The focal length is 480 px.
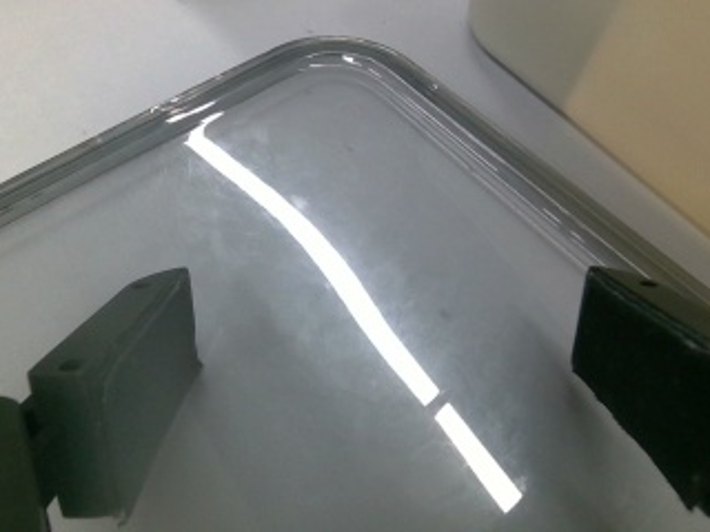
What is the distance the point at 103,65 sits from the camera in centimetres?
14.7

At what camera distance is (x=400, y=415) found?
10.0 cm

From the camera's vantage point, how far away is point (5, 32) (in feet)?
0.500

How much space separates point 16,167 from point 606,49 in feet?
0.507

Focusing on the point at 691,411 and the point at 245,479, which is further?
the point at 245,479

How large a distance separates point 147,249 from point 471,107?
0.099 meters

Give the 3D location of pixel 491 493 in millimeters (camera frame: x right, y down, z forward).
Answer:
(26, 44, 94)

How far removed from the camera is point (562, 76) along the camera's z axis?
0.133 m

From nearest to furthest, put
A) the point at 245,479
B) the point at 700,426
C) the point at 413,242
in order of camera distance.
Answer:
the point at 700,426 → the point at 245,479 → the point at 413,242

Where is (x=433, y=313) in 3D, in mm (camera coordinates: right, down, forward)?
(18, 11, 112)

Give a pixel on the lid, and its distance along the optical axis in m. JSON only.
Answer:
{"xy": [316, 167], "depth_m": 0.130}

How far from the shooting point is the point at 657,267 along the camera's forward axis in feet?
0.393

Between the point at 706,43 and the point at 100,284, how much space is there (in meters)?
0.140

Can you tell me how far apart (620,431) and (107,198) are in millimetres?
131

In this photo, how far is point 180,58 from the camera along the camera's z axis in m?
0.150

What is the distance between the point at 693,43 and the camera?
0.330 feet

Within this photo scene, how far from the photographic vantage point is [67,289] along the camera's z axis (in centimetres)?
10.9
